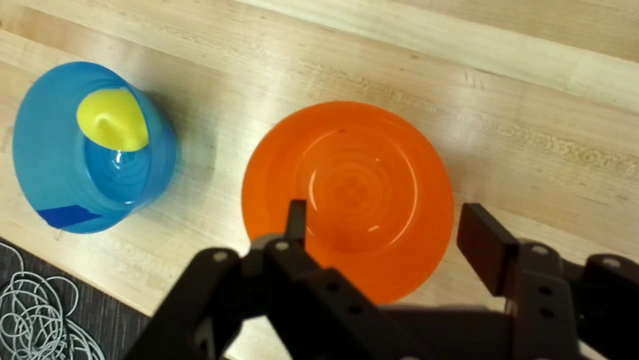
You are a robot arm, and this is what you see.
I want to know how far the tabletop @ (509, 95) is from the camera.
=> 229 millimetres
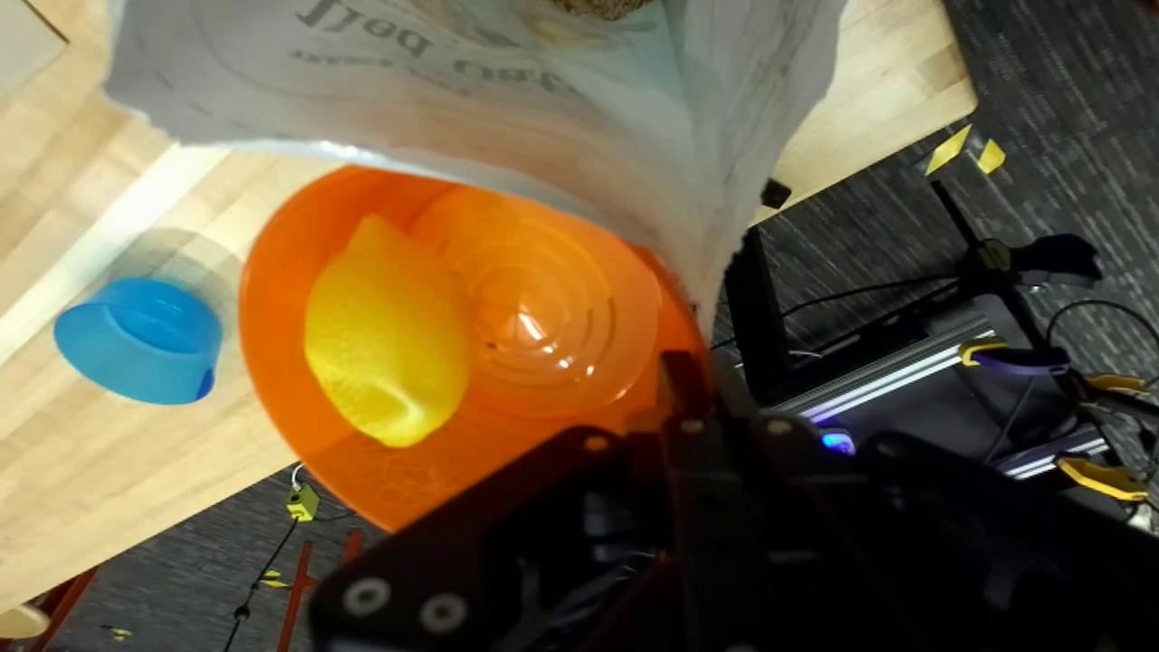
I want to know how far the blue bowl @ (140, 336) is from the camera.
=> 549 millimetres
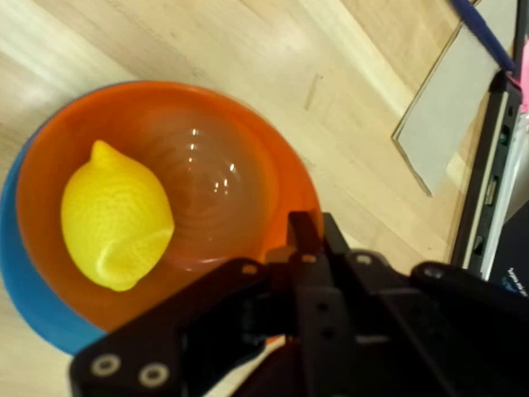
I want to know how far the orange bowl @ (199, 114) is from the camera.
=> 171 millimetres
